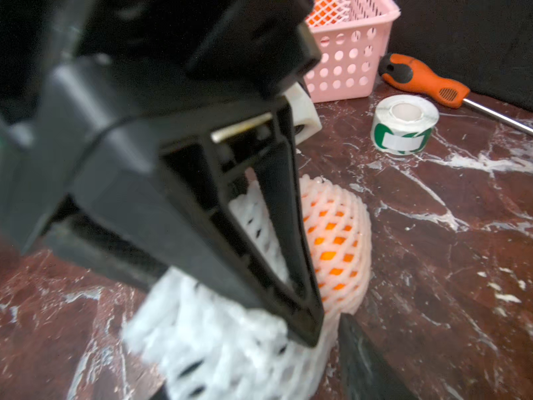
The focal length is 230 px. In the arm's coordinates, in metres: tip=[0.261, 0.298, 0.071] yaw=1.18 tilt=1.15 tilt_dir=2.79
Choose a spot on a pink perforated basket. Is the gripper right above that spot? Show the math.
Pink perforated basket: pixel (350, 25)
Spot straight below the gripper: (291, 347)
Offset right in the image ≈ 0.062 m
Offset up in the image ≈ 0.218 m
Image right, in the arm's axes = (cos(yaw), sin(yaw)) = (cos(1.18), sin(1.18)) = (0.381, 0.925)
Image up, in the arm's axes = (-sin(yaw), cos(yaw)) = (-0.925, 0.381)
Move = offset right × image right + offset up × image up = 0.062 × (0.381, 0.925) + 0.218 × (-0.925, 0.381) = (-0.178, 0.140) m
New position = tip + move = (0.261, 0.298) + (-0.178, 0.140) = (0.083, 0.438) m
Length of the move = √((-0.178)² + 0.140²) = 0.226 m
Lined up (within 0.02 m)? 0.226 ≥ 0.02, so no
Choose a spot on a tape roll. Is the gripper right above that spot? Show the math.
Tape roll: pixel (405, 115)
Spot straight below the gripper: (291, 347)
Offset right in the image ≈ 0.115 m
Offset up in the image ≈ 0.173 m
Image right, in the arm's axes = (cos(yaw), sin(yaw)) = (cos(1.18), sin(1.18)) = (0.381, 0.925)
Image up, in the arm's axes = (-sin(yaw), cos(yaw)) = (-0.925, 0.381)
Move = offset right × image right + offset up × image up = 0.115 × (0.381, 0.925) + 0.173 × (-0.925, 0.381) = (-0.116, 0.172) m
New position = tip + move = (0.261, 0.298) + (-0.116, 0.172) = (0.145, 0.470) m
Length of the move = √((-0.116)² + 0.172²) = 0.207 m
Lined up (within 0.02 m)? 0.207 ≥ 0.02, so no
